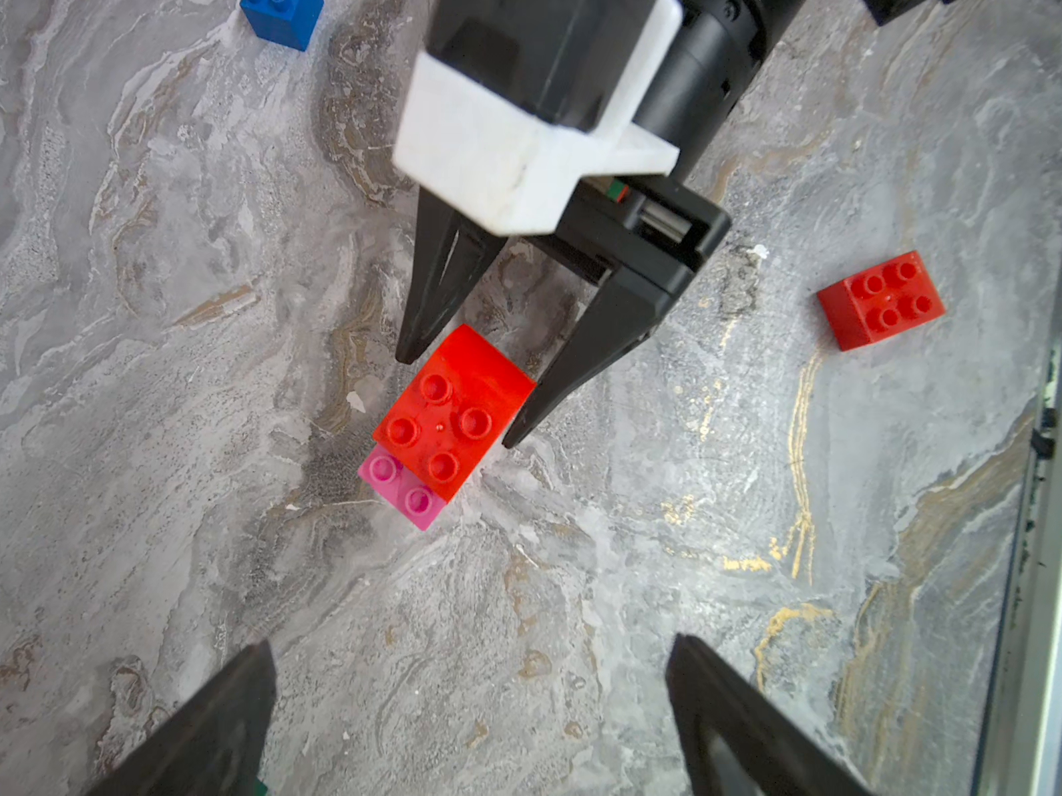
Would you mind estimating how wide the red lego brick seen at (x=881, y=302) is? Measure in mm. 31 mm
Which of the blue brick seen at (x=290, y=26) and the red lego brick seen at (x=881, y=302) is at the front, depth-wise? The red lego brick
